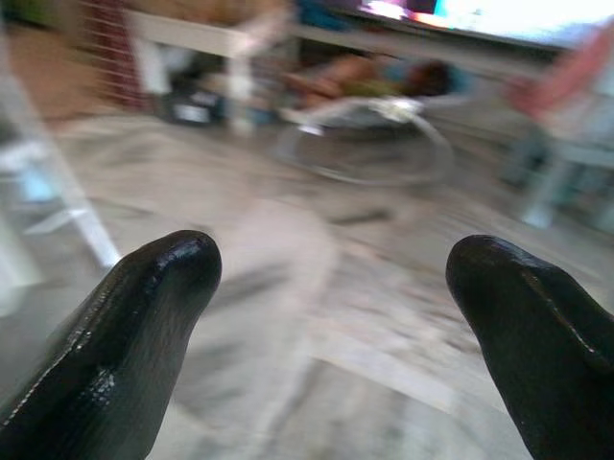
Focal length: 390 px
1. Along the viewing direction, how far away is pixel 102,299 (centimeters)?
6.6
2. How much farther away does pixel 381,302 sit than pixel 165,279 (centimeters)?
92.1
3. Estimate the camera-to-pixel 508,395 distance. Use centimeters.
7.8
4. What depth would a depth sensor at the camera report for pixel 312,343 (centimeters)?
90.8
